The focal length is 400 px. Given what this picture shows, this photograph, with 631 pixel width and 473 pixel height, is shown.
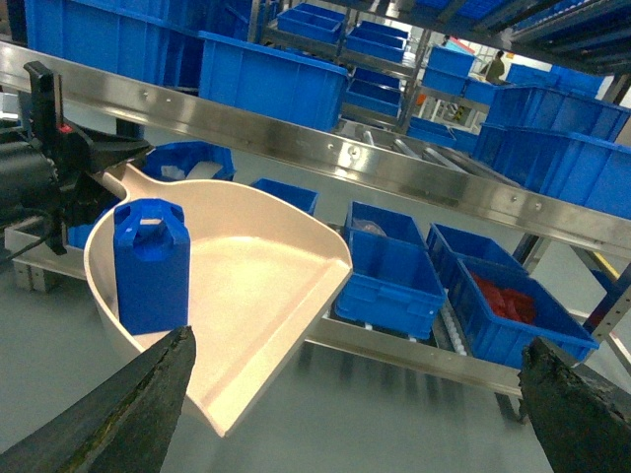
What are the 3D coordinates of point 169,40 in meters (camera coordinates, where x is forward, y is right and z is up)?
(0.951, -0.364, 0.494)

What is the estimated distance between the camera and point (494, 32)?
1577 millimetres

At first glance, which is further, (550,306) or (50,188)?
(550,306)

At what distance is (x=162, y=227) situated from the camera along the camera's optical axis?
0.849 ft

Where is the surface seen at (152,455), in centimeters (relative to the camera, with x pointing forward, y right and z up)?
(8.2, -3.5, -4.4)

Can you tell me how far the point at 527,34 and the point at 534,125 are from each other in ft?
1.337

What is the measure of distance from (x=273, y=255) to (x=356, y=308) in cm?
89.3

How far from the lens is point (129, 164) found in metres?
0.349

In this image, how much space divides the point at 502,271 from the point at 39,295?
1824mm

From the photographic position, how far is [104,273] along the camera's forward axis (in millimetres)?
280

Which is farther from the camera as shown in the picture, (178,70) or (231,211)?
(178,70)

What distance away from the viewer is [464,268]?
1.499 metres

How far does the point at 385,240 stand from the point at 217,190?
1257mm

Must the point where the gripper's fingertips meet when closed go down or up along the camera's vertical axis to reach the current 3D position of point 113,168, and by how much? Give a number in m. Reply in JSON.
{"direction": "up", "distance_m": 0.089}

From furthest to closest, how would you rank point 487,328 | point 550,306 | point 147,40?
point 550,306
point 487,328
point 147,40

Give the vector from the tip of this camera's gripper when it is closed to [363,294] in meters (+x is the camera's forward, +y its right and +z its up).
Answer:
(1.130, 0.124, -0.130)

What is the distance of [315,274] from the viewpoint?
0.389m

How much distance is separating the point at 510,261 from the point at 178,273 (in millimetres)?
1767

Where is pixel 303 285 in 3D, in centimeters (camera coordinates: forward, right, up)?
(37.3, -1.6, -3.8)

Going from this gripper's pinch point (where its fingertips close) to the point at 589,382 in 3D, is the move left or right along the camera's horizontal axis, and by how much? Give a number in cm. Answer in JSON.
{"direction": "right", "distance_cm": 4.3}

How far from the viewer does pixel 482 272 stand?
5.304 ft

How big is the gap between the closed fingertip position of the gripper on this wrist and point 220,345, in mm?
216

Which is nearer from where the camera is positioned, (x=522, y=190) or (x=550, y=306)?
(x=522, y=190)

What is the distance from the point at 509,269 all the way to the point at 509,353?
47.8 centimetres

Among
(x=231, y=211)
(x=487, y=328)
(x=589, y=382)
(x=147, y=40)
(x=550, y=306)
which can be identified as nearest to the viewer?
(x=589, y=382)

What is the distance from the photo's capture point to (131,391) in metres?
0.075

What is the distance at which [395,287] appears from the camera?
1.205 metres
